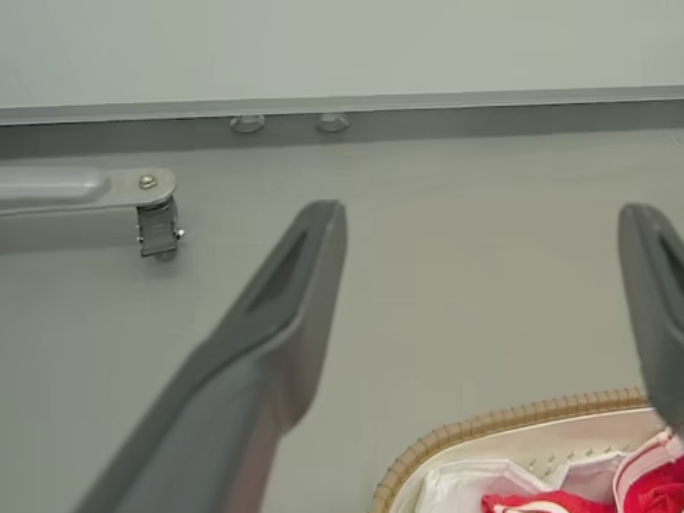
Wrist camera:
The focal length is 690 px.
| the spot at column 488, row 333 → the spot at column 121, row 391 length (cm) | 30.8 |
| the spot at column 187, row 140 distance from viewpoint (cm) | 80.5 |
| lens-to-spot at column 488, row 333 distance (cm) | 60.9 |
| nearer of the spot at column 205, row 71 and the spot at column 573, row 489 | spot at column 573, row 489 |
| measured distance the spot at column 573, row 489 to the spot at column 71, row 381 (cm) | 40.9 |
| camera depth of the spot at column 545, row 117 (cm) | 80.6 |
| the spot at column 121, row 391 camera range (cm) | 60.0 |
